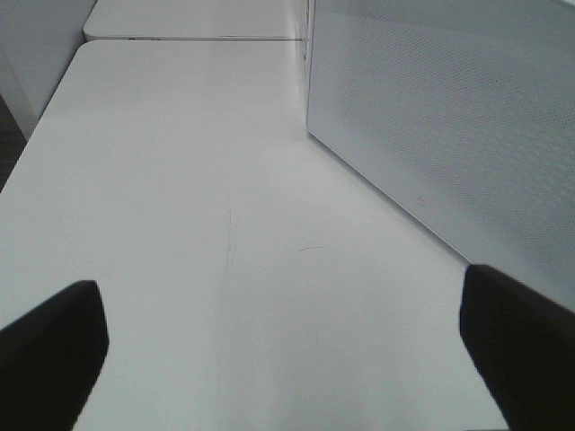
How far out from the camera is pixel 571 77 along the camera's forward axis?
27.3 cm

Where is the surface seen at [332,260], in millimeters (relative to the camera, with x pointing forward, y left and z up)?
(431, -46, -63)

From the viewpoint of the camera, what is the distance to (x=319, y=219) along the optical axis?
0.466m

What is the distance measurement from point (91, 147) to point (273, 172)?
22.6 centimetres

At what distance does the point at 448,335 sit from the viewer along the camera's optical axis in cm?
38.0

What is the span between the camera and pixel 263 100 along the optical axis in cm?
61.0

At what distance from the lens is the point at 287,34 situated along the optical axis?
735 mm

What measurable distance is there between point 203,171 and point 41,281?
196 mm

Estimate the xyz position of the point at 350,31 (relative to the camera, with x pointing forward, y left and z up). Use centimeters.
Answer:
(41.8, -6.1, 15.4)

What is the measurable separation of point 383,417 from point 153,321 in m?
0.204

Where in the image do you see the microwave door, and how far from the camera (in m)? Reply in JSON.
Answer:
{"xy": [449, 134], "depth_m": 0.373}

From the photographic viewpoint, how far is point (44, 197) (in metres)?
0.486

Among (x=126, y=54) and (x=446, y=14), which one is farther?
(x=126, y=54)

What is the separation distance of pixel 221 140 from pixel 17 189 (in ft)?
0.761

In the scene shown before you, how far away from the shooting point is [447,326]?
386 mm

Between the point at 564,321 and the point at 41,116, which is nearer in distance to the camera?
the point at 564,321

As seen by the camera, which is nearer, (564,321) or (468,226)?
(564,321)

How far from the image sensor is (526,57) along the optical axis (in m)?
0.292
